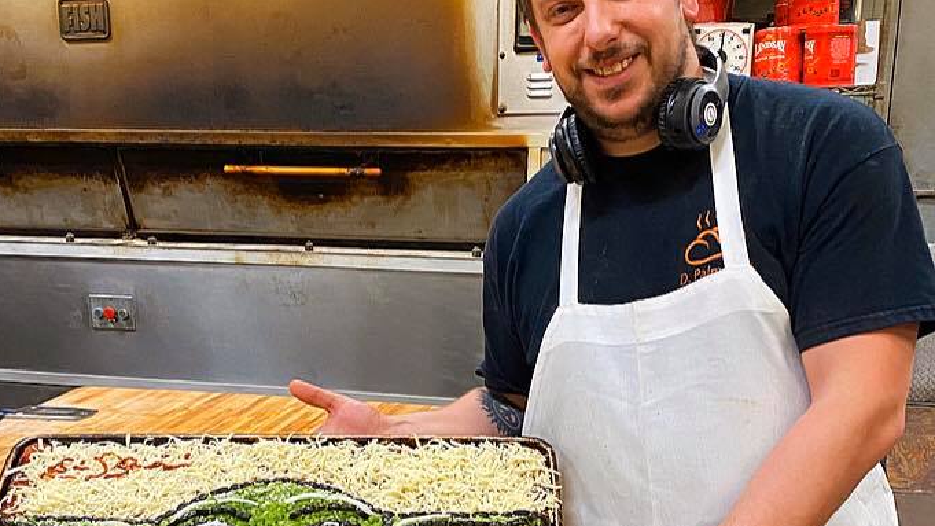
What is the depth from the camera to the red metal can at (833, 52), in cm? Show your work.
Edge pixels: (831, 24), (830, 88)
Actual span across the view ≈ 20.7 cm
Span in pixels = sqrt((831 - 830)^2 + (88 - 24)^2) = 64 px
Focal length ≈ 900 px
Depth = focal length * actual span / span in pixels = 900 * 20.7 / 64 = 291.1 cm
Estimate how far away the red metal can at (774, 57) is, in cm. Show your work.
Edge pixels: (776, 26), (776, 81)
Actual span across the view ≈ 17.8 cm
Span in pixels = 81 - 26 = 55 px
Depth = focal length * actual span / span in pixels = 900 * 17.8 / 55 = 291.3 cm
